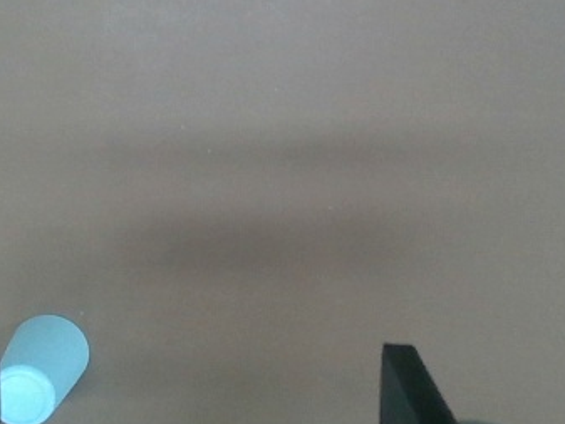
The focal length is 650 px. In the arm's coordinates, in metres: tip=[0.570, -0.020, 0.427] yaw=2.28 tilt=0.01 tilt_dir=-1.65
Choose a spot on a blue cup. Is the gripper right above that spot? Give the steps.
Blue cup: pixel (46, 356)
Spot straight below the gripper: (226, 134)
Error right in the picture: about -0.153 m
Error up in the picture: about -0.180 m
Picture right, in the arm's axes = (cos(yaw), sin(yaw)) = (cos(2.28), sin(2.28)) = (-0.651, 0.759)
Picture up, in the arm's axes = (-sin(yaw), cos(yaw)) = (-0.759, -0.651)
Move = error right * picture right + error up * picture up = -0.153 * (-0.651, 0.759) + (-0.180) * (-0.759, -0.651) = (0.236, 0.001) m
New position = tip + move = (0.570, -0.020) + (0.236, 0.001) = (0.806, -0.019) m
Distance to move = sqrt(0.236^2 + 0.001^2) = 0.236 m
Lined up (within 0.02 m)? 0.236 >= 0.02, so no
